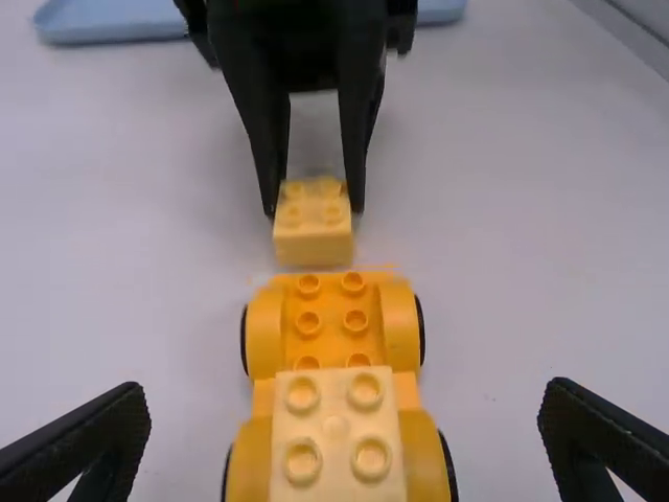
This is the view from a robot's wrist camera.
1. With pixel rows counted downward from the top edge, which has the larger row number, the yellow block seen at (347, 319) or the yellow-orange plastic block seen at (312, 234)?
The yellow block.
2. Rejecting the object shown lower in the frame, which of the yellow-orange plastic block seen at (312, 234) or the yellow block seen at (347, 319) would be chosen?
The yellow-orange plastic block.
